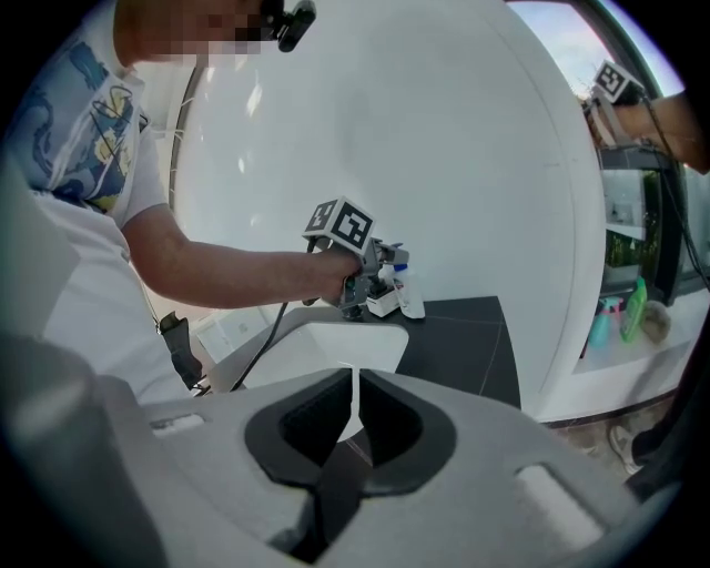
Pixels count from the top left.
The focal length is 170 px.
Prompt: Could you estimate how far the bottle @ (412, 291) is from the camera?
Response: Looks like 35.3 cm.

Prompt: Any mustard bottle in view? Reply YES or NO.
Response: NO.

